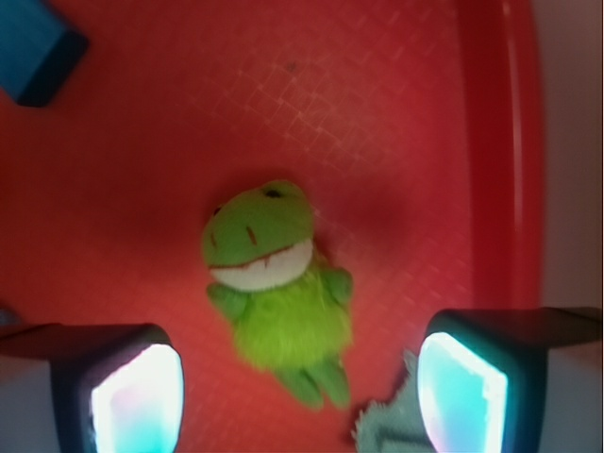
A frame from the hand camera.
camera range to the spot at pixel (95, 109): 115 mm
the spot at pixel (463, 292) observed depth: 147 mm
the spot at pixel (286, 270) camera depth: 107 mm
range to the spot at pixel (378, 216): 136 mm
